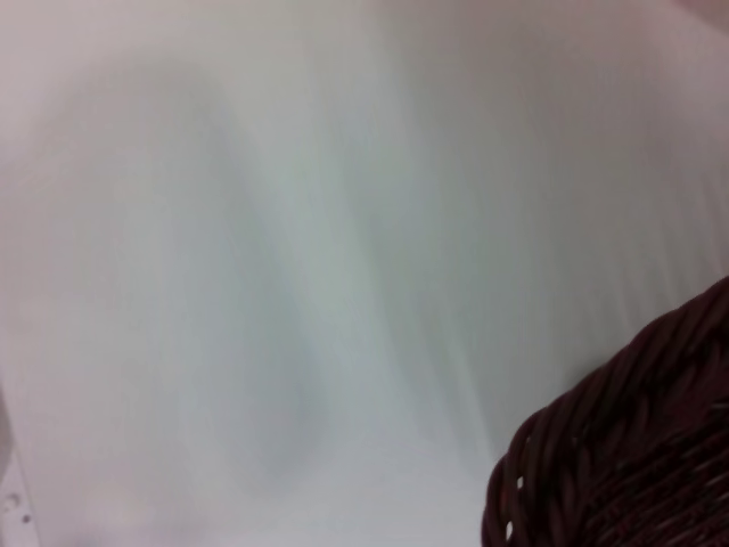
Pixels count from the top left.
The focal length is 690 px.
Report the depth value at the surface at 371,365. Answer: Around 25.9 cm
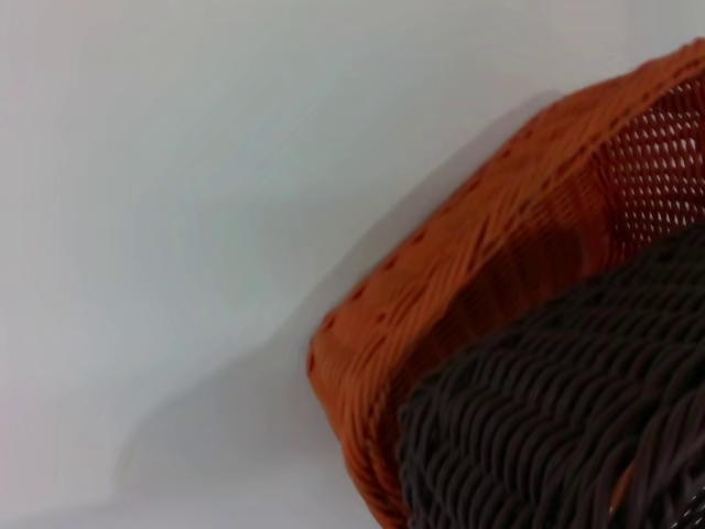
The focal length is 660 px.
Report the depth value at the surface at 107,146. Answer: Around 26.2 cm
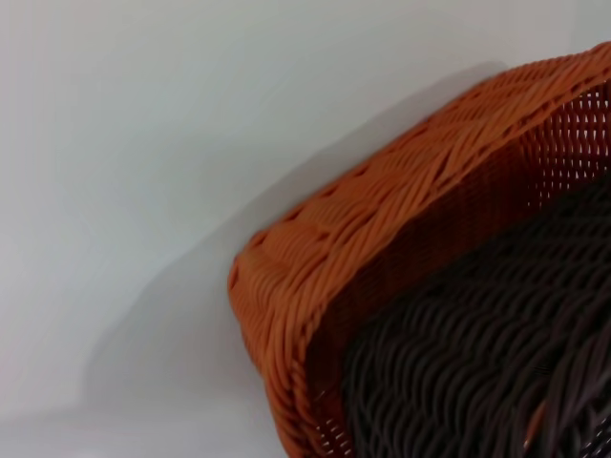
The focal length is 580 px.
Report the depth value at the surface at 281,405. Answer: Around 20.7 cm
